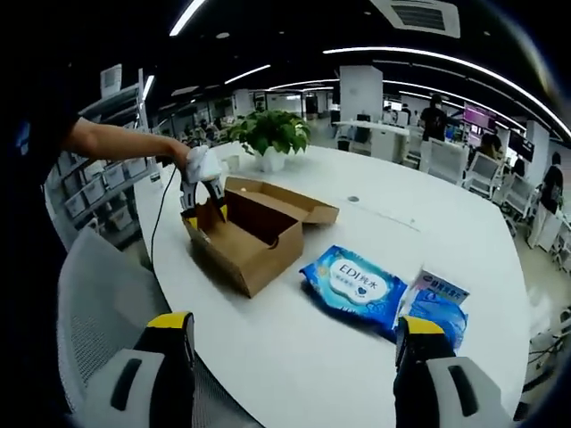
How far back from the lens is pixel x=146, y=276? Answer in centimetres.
34.2 centimetres
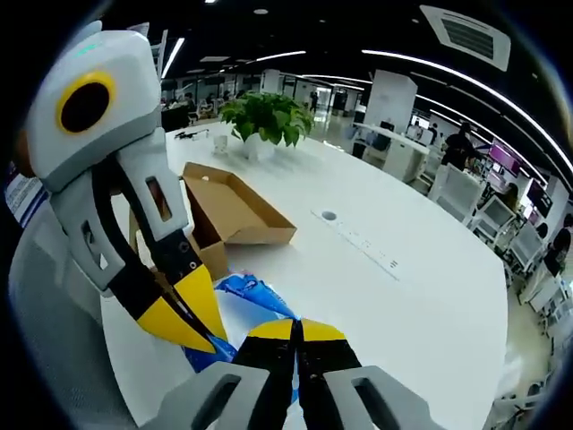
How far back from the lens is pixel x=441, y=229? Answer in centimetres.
55.3 centimetres
